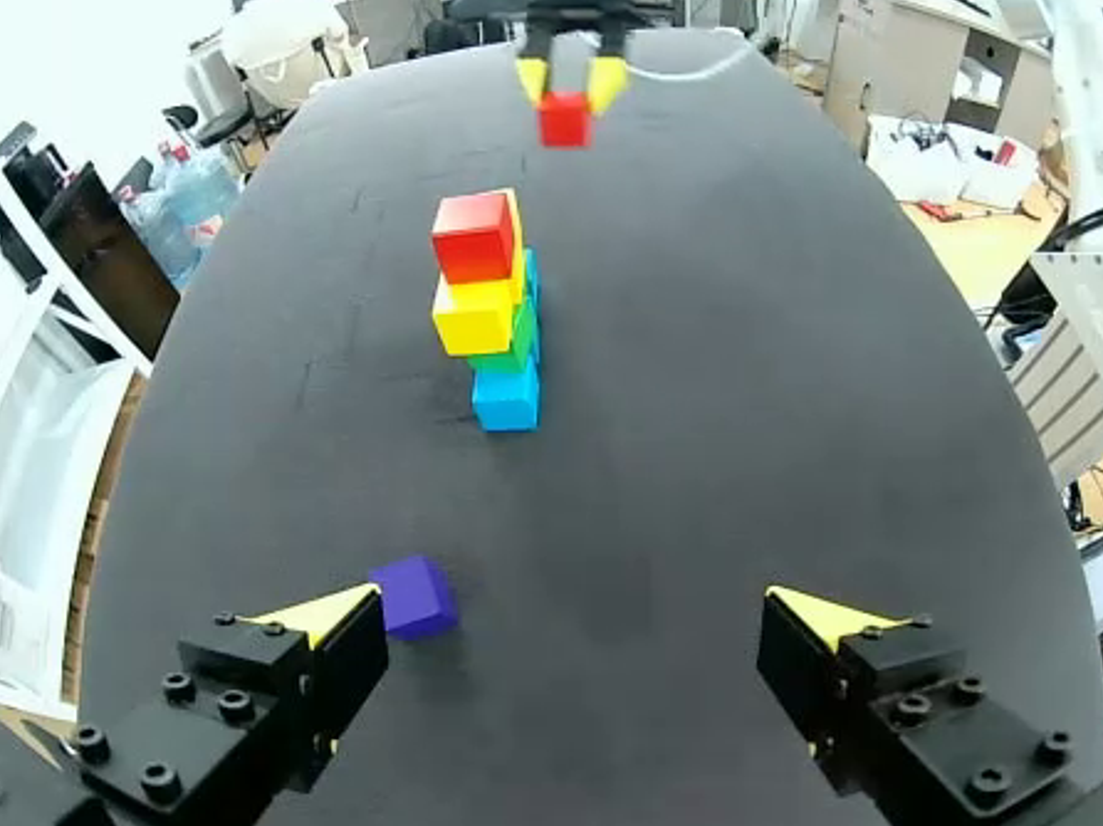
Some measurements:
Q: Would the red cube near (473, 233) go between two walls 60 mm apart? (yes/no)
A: Yes.
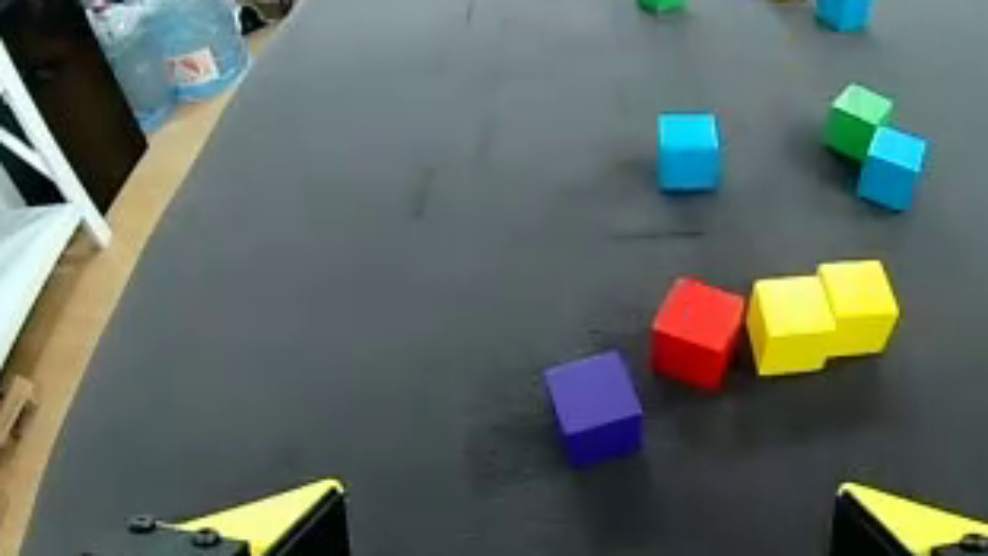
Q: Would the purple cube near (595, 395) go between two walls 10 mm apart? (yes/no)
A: No.
